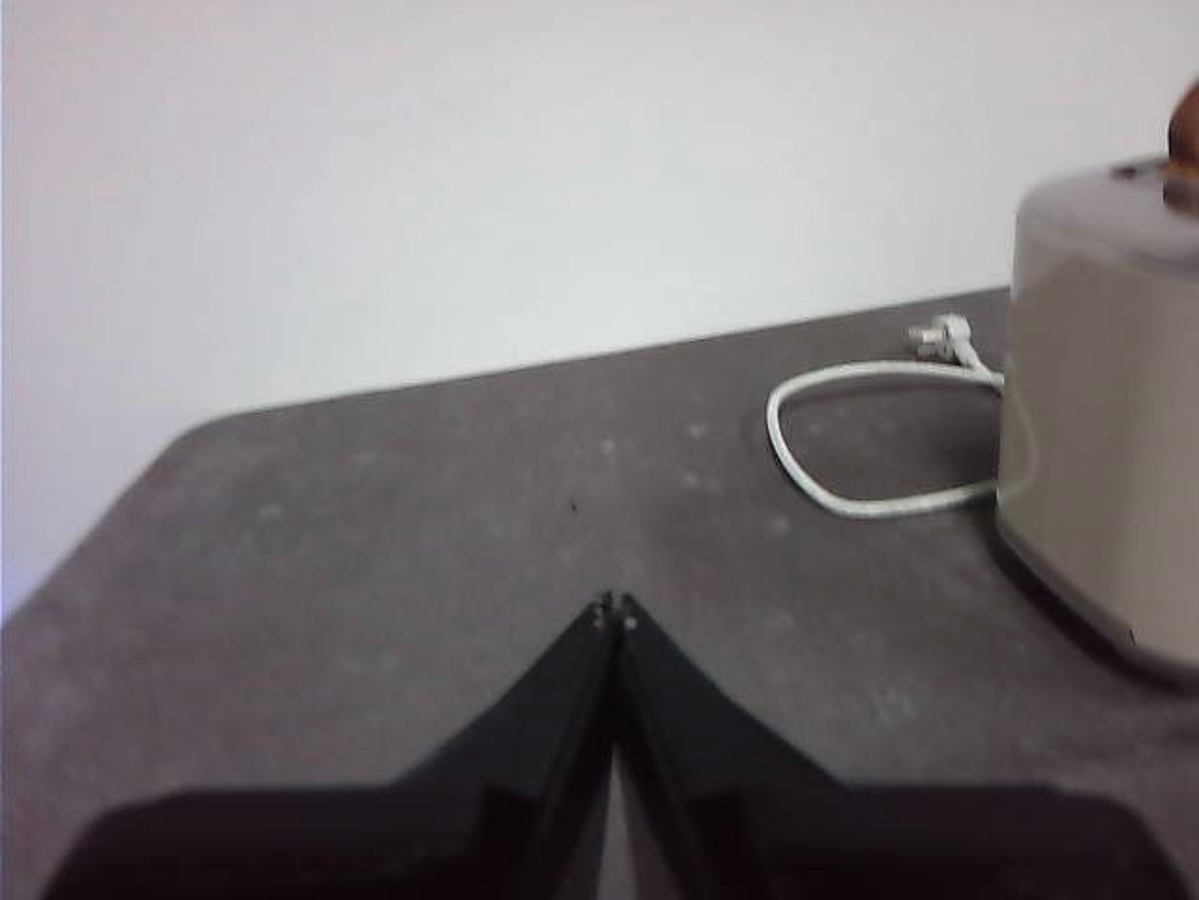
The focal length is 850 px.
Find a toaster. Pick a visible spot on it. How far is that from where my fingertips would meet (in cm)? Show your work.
Where the fingertips would meet: pixel (612, 623), depth ≈ 13.3 cm
Toaster: pixel (1106, 394), depth ≈ 31.3 cm
Forward = object depth - fingertip depth = 31.3 - 13.3 = 18.0 cm
Right of the fingertips ≈ 18.0 cm
Down from the fingertips ≈ -4.8 cm
Straight-line distance = √(forward² + right² + down²) = √(18.0² + 18.0² + (-4.8)²) = 25.9 cm
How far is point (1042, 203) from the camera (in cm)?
34.4
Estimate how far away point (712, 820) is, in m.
0.066
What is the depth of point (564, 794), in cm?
8.5
